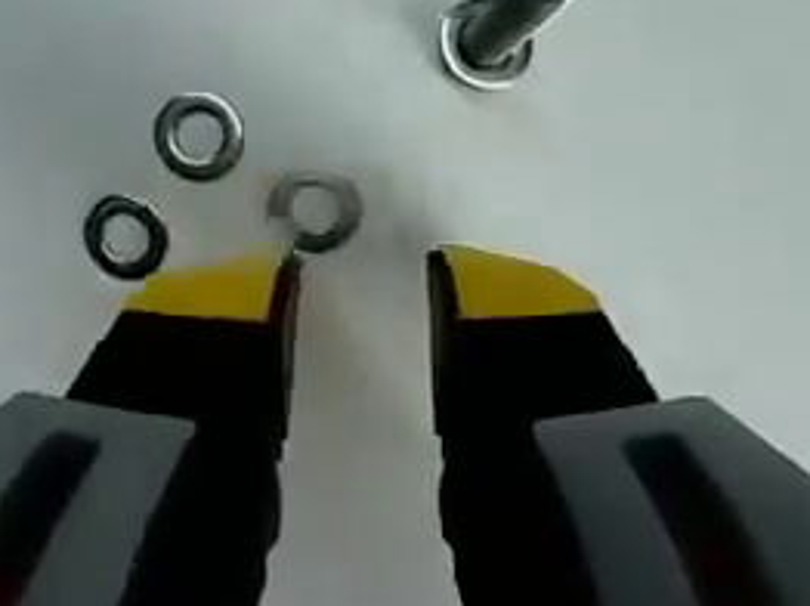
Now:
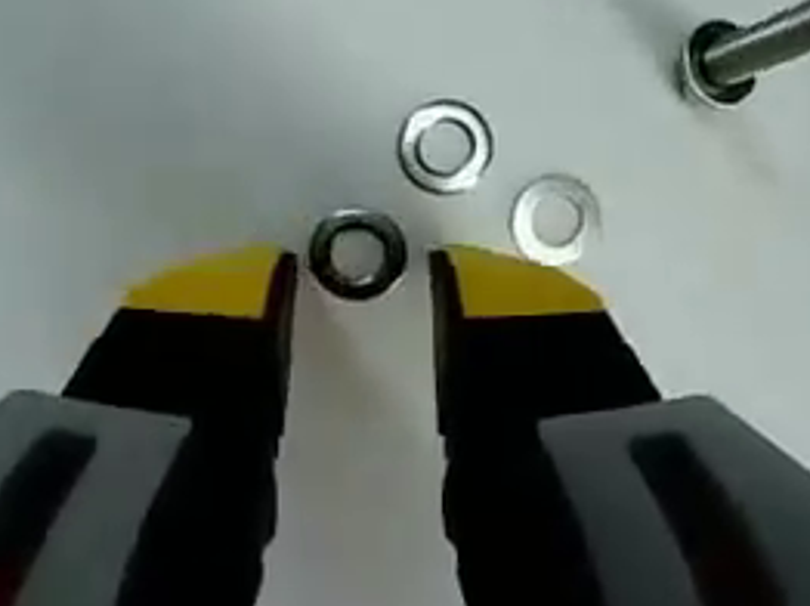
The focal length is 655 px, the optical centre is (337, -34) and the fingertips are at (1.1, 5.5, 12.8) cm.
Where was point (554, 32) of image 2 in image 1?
[306, 19]
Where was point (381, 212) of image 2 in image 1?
[143, 198]
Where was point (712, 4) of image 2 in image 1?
out of view
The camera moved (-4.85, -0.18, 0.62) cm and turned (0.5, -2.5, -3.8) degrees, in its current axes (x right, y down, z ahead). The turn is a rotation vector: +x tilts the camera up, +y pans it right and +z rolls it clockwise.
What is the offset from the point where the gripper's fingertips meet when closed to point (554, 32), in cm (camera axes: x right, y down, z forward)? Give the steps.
Match in image 1: (306, 19)
Lens distortion: small
Without the rotation = (306, 19) rotated by (-0.5, 2.5, 3.8) degrees = (331, 23)
Shift in x = 331 - 554 = -223 px
Pixels from centre = 331 - 337 = -6 px
Depth = (focal length · move right - pixels from centre · move ahead) / shift = (655 · (-4.85) - (-6) · 0.62) / (-223) = (-3176.75 - (-3.72)) / (-223) = -3173.03 / (-223) = 14.2 cm
Right of the camera ≈ 4.9 cm
Down from the camera ≈ 1.5 cm
Offset = (right, down, depth) - fingertips = (4.9, 1.5, 14.2) - (1.1, 5.5, 12.8) = (3.8, -4.0, 1.4) cm
If I closed now, would that point be between the fingertips? no
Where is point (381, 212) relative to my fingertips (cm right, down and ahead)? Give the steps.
Match in image 1: (143, 198)
Lens distortion: too large to triangulate
Depth ≈ 12.6 cm
Right of the camera ≈ 0.9 cm
Down from the camera ≈ 5.0 cm
Offset = (right, down, depth) - fingertips = (0.9, 5.0, 12.6) - (1.1, 5.5, 12.8) = (-0.2, -0.5, -0.2) cm
If I closed now, would that point be between the fingertips? yes
